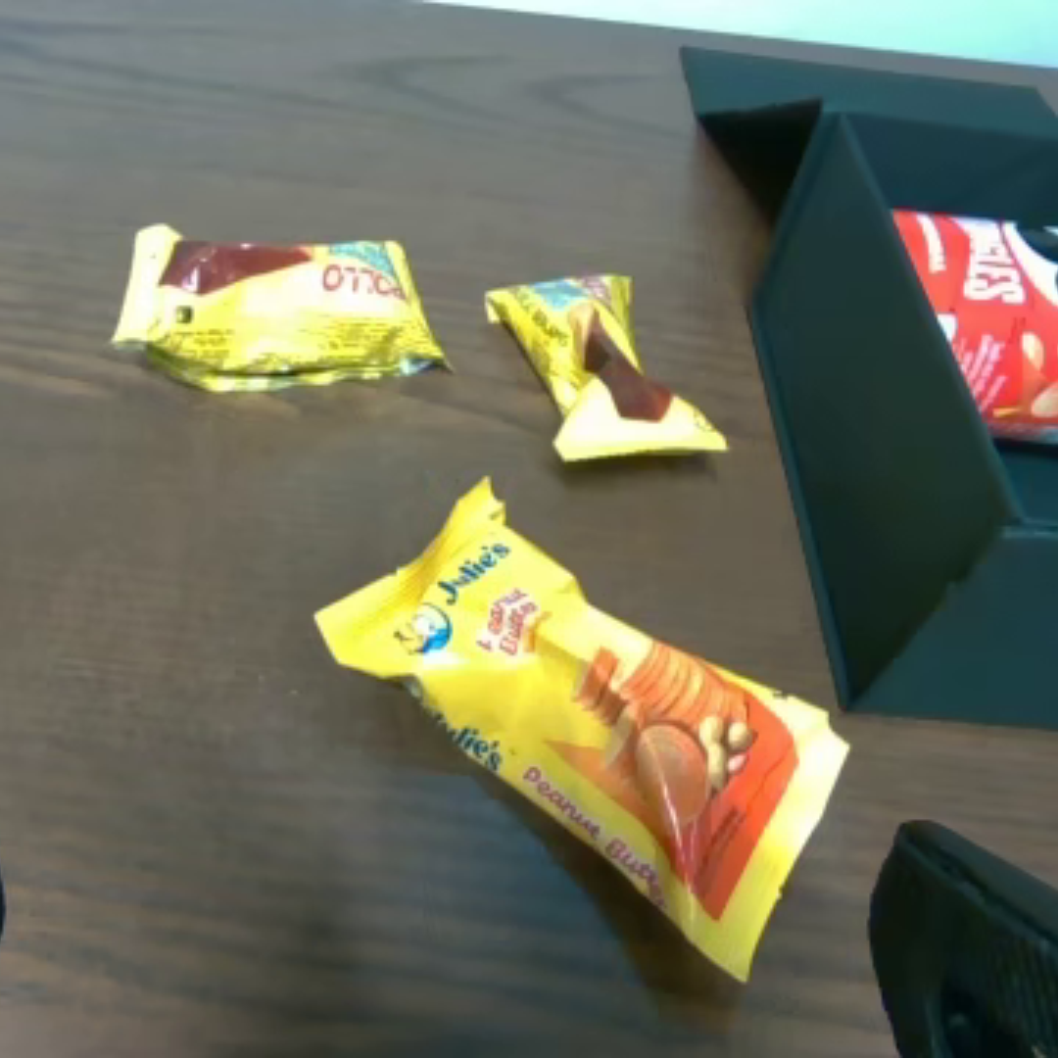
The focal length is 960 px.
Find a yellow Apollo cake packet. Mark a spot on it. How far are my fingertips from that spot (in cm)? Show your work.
Where the fingertips would meet: at (421, 868), depth: about 9.5 cm
Yellow Apollo cake packet: at (251, 312), depth: about 29.9 cm
Ahead = object depth - fingertip depth = 29.9 - 9.5 = 20.4 cm
Right of the fingertips: about -5.5 cm
Down from the fingertips: about -10.2 cm
Distance = sqrt(ahead^2 + right^2 + down^2) = sqrt(20.4^2 + (-5.5)^2 + (-10.2)^2) = 23.5 cm
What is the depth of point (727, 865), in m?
0.202
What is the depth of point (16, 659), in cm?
24.5
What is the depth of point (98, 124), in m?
0.423
